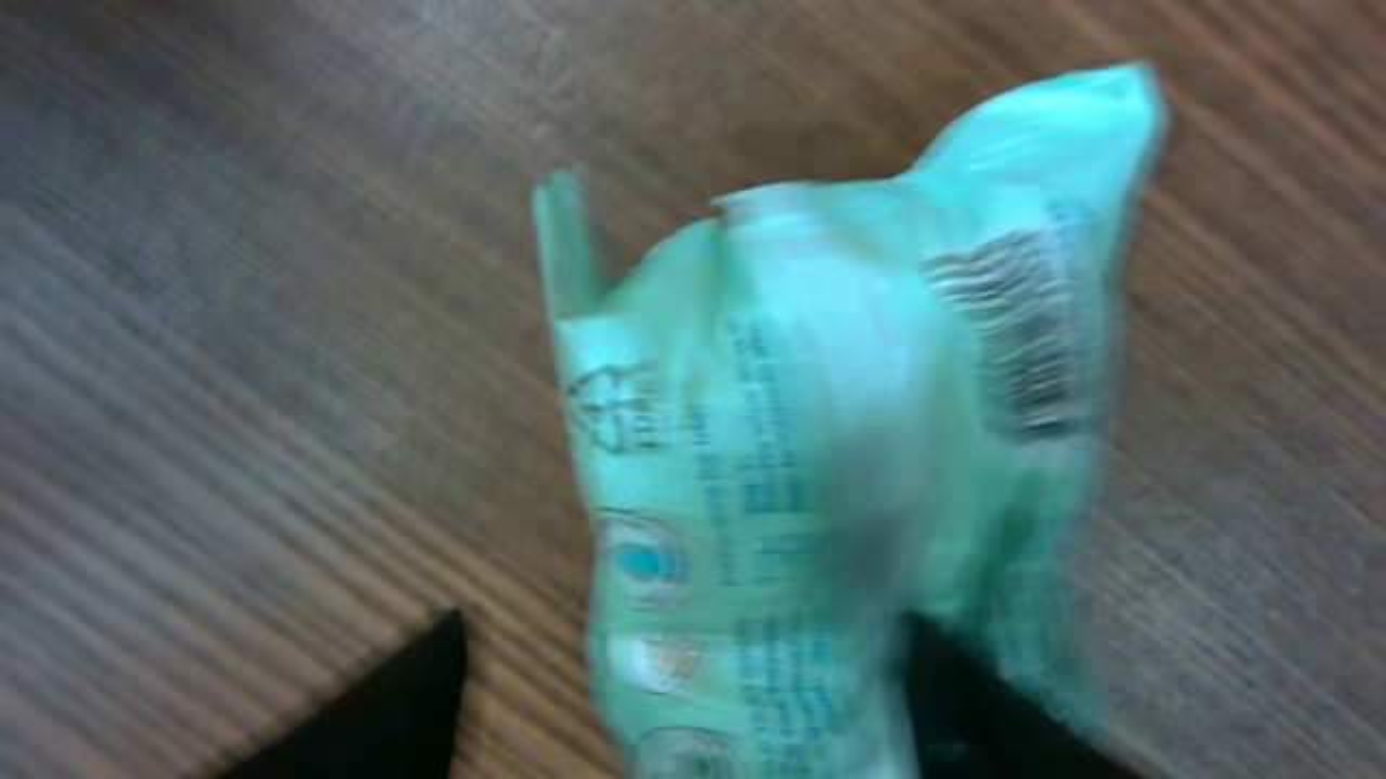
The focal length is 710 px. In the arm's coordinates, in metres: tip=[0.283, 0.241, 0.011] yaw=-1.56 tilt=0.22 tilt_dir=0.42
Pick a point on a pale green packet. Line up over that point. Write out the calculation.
Pale green packet: pixel (834, 368)
Going straight down, the gripper lands at: (685, 644)
Offset right in the picture ≈ 0.017 m
Offset up in the picture ≈ 0.040 m
Picture right, in the arm's axes = (cos(yaw), sin(yaw)) = (cos(-1.56), sin(-1.56)) = (0.011, -1.000)
Picture up, in the arm's axes = (-sin(yaw), cos(yaw)) = (1.000, 0.011)
Move = offset right × picture right + offset up × picture up = 0.017 × (0.011, -1.000) + 0.040 × (1.000, 0.011) = (0.040, -0.017) m
New position = tip + move = (0.283, 0.241) + (0.040, -0.017) = (0.323, 0.224) m
Length of the move = √(0.040² + (-0.017)²) = 0.043 m
Lined up already (within 0.02 m)? 0.043 ≥ 0.02, so no
